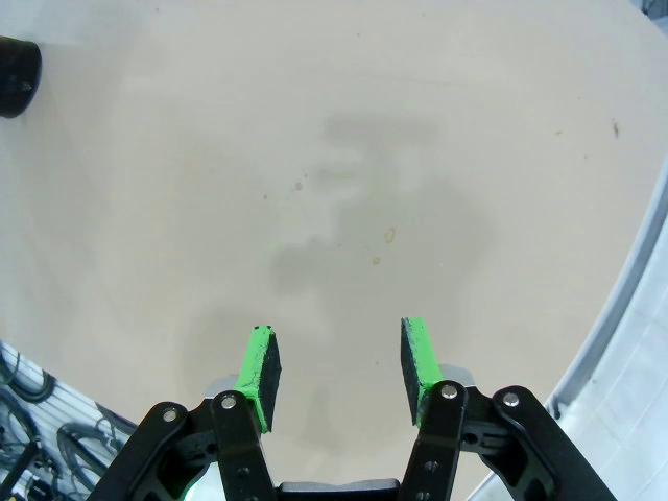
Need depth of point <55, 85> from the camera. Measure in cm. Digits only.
25.1
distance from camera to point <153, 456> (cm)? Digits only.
8.5
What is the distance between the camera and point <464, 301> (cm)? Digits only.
30.1
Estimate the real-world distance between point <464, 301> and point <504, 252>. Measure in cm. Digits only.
5.3
